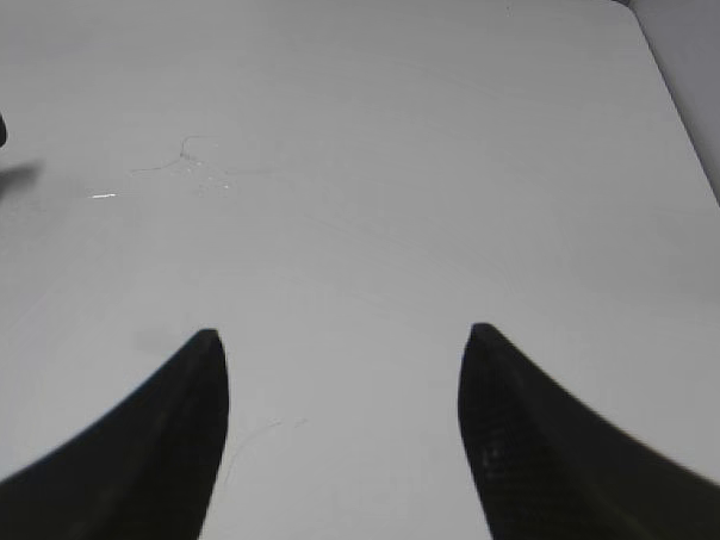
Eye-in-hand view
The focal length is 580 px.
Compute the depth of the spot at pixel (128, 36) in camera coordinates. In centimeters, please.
52.3 cm
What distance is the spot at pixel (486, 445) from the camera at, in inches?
4.2 in
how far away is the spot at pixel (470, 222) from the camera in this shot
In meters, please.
0.420 m
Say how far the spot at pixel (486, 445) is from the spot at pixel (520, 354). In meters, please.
0.017 m
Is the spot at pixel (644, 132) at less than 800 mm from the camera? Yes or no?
yes
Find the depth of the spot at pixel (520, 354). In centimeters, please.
10.6 cm
